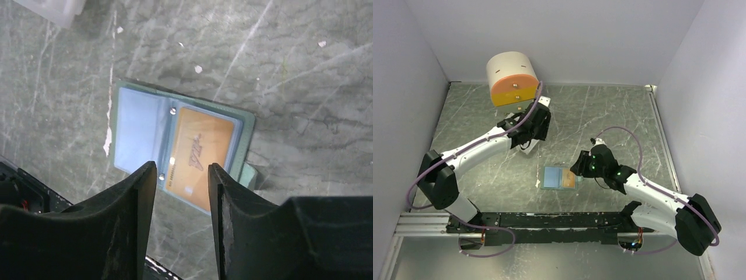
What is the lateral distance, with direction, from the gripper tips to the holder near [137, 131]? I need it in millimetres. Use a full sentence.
The arm's lateral step to align the jaws with the holder near [137, 131] is 54 mm to the left.
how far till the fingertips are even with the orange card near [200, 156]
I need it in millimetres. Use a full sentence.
Along the tool axis, the orange card near [200, 156] sits beyond the tool tip by 38 mm.
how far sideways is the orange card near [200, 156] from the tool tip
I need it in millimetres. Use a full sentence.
To line the gripper up with the orange card near [200, 156], it needs to move 11 mm to the right.
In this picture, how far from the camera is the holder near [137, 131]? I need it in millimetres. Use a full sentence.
From the viewpoint of this photo, the holder near [137, 131] is 243 mm away.
